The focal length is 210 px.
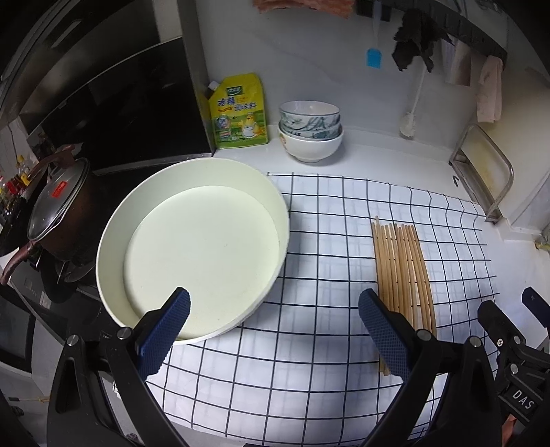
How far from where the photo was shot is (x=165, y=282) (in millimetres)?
268

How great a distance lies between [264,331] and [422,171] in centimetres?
50.9

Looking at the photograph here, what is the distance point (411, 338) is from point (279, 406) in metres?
0.22

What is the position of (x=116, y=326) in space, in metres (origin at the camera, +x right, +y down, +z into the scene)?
(-0.256, 0.156, 0.242)

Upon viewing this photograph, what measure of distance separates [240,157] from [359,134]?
29.6 cm

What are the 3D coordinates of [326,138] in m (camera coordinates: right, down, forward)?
(0.096, -0.171, 0.354)

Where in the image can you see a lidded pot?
(58, 213)

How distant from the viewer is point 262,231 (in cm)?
30.9

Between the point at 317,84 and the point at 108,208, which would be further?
the point at 317,84

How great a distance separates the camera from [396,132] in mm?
429

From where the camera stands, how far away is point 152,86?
30.4 centimetres

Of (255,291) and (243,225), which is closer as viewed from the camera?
(255,291)

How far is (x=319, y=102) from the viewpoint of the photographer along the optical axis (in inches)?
14.81

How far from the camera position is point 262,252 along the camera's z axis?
28.9 cm

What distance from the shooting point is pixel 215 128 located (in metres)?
0.45

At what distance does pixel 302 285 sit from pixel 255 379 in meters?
0.14

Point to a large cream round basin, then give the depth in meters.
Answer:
(193, 261), 0.285 meters

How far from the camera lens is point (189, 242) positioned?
30.4cm

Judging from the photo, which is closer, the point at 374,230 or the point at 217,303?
the point at 217,303
